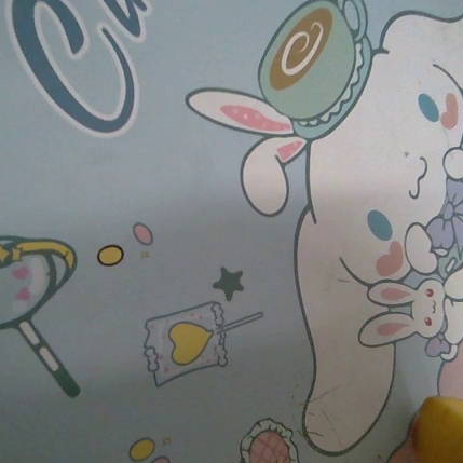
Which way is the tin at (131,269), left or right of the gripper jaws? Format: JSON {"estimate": "left"}
